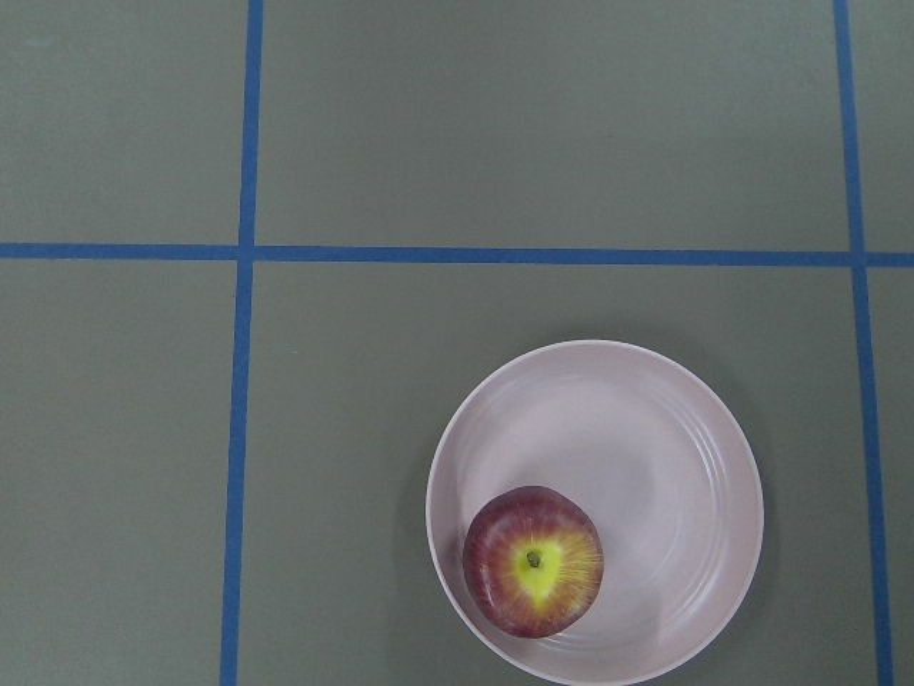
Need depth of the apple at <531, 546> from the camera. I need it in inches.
13.6 in
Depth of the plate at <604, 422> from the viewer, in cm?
41.8 cm
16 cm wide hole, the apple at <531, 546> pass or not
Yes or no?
Yes
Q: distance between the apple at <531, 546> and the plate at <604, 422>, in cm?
10.6 cm
